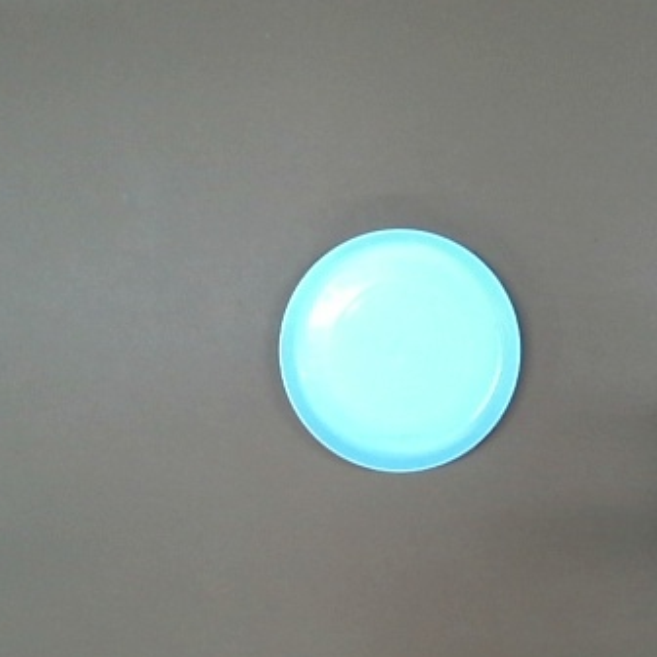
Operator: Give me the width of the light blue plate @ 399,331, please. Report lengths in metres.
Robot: Best guess: 0.184 metres.
